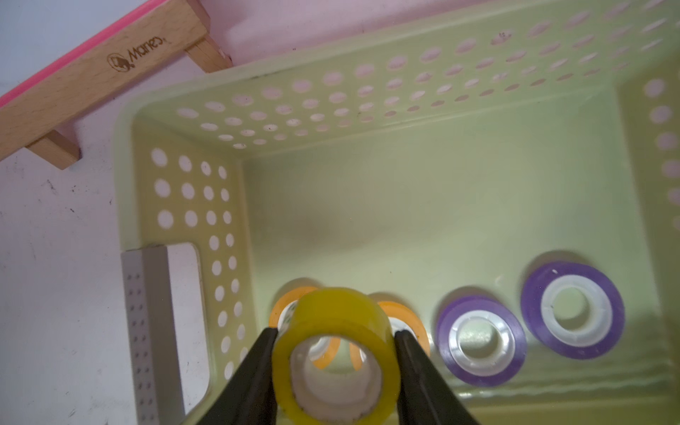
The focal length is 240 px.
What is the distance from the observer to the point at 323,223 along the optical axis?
17.7 cm

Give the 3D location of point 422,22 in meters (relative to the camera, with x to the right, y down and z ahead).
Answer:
(0.032, -0.068, 0.093)

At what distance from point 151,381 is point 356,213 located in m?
0.136

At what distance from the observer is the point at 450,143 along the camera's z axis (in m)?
0.167

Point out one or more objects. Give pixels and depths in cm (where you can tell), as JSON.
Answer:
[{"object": "pale yellow-green storage box", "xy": [330, 96], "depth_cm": 12.4}, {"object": "transparent tape", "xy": [330, 312]}]

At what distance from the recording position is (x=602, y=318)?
0.147 metres

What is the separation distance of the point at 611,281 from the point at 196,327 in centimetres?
29.1

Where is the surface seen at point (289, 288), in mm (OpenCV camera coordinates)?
(-39, 56, 179)

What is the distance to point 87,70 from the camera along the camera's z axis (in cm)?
14.2

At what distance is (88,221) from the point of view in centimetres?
20.6

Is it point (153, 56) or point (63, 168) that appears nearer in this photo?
point (153, 56)

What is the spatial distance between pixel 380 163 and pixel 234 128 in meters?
0.098

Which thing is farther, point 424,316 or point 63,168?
point 63,168

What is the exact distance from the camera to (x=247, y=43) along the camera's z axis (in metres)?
0.192

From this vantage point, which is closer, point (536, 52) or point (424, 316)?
point (536, 52)

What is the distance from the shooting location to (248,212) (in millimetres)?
184

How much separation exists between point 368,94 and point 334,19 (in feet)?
0.328

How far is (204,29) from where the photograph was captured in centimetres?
14.3
